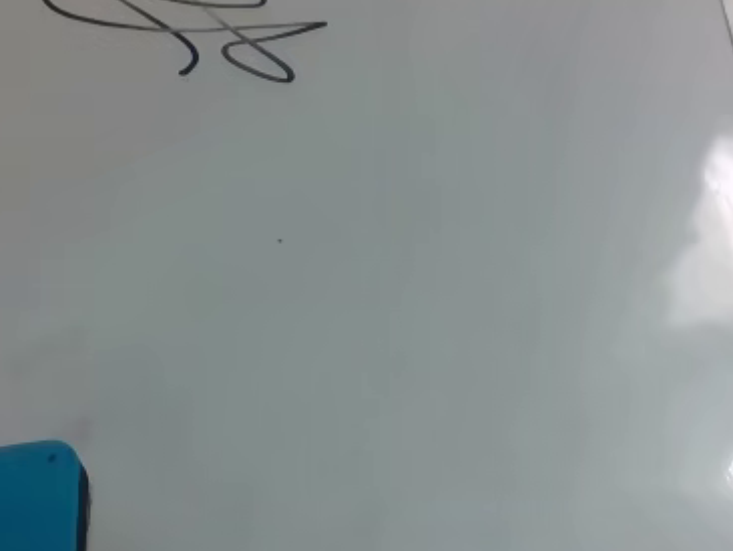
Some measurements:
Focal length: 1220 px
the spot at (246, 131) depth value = 18.7 inches
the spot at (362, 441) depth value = 15.3 inches
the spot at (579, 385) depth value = 15.9 inches
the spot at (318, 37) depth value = 20.0 inches
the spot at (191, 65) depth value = 19.5 inches
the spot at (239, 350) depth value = 16.1 inches
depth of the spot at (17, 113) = 18.8 inches
